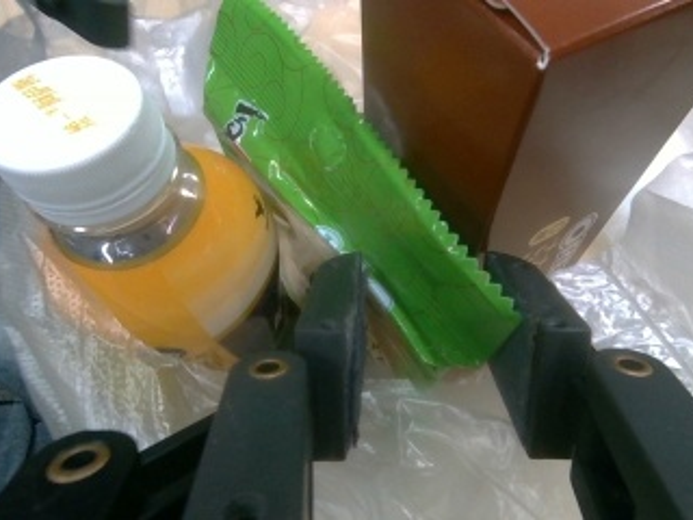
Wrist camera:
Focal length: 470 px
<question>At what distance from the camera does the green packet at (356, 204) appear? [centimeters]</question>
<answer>10.6 cm.</answer>
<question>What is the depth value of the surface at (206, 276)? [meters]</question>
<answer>0.111 m.</answer>
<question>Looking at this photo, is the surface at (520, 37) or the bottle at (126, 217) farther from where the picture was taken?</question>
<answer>The bottle at (126, 217).</answer>
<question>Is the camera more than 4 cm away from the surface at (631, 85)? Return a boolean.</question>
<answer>True</answer>
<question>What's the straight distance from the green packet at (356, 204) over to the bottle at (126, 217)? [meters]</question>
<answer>0.047 m.</answer>
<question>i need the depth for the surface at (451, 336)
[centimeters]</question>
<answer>9.4 cm.</answer>
